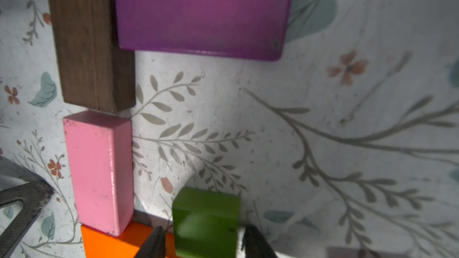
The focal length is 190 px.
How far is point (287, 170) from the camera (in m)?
0.080
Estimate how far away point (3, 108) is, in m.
0.122
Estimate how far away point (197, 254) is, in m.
0.088
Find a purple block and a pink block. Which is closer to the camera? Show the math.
Purple block: at (216, 11), depth ≈ 5.8 cm
Pink block: at (98, 133), depth ≈ 8.6 cm
Compare the depths: 5.8 < 8.6
Closer: purple block
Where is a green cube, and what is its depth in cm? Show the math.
Pixel: (205, 212)
Opposite edges: (173, 225), (237, 230)
Apparent span = √((237 − 173)² + (230 − 225)²) = 64 px
True span ≈ 2.9 cm
Depth = focal length × true span ÷ apparent span = 190 × 2.9 ÷ 64 = 8.6 cm
